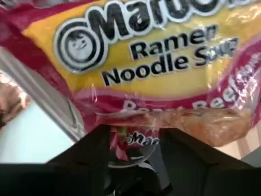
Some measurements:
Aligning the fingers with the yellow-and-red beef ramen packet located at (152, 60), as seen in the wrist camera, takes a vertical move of four centimetres up.
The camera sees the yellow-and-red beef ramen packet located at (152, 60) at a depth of seven centimetres.
